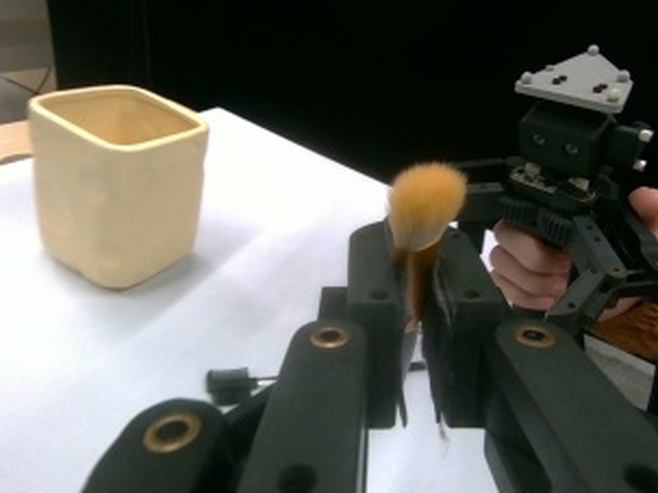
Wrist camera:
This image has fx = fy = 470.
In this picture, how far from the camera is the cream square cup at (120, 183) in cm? 27.0
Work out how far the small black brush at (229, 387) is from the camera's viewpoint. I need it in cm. 28.0
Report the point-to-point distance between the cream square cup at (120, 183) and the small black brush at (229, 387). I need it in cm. 13.5
